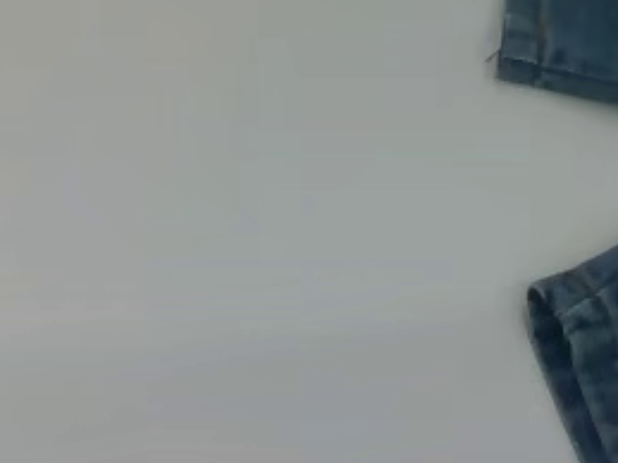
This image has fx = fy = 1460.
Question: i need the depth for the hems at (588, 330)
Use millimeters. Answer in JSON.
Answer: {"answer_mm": 491}

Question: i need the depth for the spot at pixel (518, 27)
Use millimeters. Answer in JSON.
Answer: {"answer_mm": 572}

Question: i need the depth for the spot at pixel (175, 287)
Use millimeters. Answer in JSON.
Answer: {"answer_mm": 512}

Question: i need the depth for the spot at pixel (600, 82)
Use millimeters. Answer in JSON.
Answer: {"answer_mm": 552}

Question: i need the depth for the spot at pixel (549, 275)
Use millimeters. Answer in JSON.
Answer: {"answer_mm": 504}

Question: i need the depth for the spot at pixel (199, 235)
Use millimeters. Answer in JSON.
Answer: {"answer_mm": 525}

